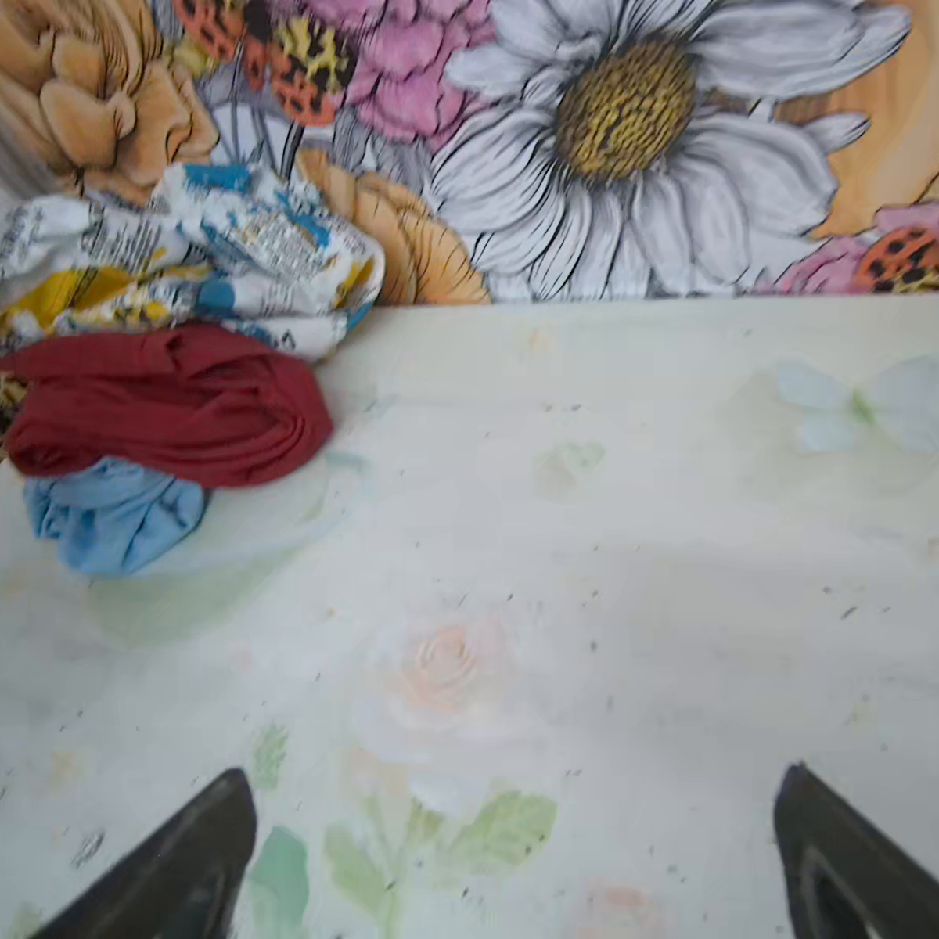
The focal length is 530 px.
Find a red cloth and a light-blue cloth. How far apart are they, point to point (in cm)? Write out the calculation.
Red cloth: pixel (185, 399), depth ≈ 39.9 cm
Light-blue cloth: pixel (117, 513), depth ≈ 40.4 cm
Offset in the image plane ≈ 9.8 cm
Depth offset = 40.4 - 39.9 = 0.5 cm
Straight-line distance = √(offset in the image plane² + depth offset²) = √(9.8² + 0.5²) = 9.8 cm
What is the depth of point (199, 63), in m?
0.442
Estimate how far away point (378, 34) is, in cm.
39.0
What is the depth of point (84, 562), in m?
0.406
